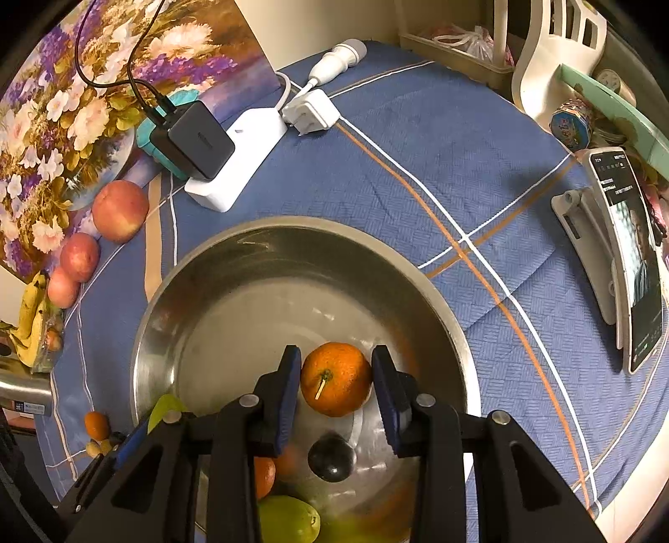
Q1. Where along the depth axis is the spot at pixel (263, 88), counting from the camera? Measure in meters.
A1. around 0.258m

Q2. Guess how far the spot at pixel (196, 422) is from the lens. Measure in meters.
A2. around 0.068m

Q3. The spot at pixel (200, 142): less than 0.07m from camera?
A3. no

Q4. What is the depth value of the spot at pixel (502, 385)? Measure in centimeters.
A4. around 11.9cm

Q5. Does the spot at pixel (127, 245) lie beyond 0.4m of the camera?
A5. no

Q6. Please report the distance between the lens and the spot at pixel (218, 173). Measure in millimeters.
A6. around 189mm

